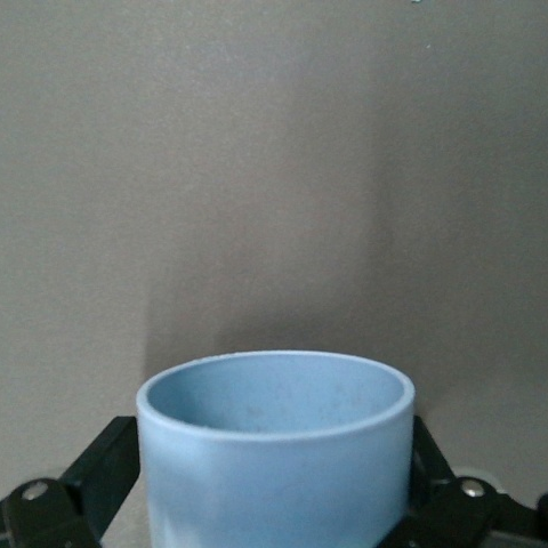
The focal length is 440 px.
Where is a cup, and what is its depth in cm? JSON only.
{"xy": [274, 448], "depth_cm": 9.9}
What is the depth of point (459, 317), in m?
0.17
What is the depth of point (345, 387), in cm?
15.2
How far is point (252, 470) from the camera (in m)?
0.10
